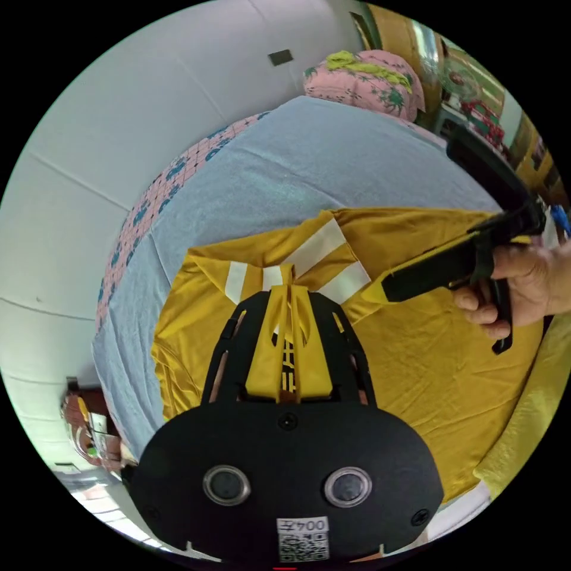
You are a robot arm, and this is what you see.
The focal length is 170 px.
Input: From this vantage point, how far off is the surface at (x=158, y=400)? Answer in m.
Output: 0.311
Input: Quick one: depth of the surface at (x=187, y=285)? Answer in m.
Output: 0.318
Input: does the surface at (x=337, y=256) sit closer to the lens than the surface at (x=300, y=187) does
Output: yes
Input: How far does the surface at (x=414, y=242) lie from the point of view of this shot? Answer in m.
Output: 0.215
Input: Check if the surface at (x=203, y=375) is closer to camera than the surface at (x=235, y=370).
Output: no
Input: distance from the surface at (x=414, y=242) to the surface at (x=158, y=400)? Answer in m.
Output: 0.668
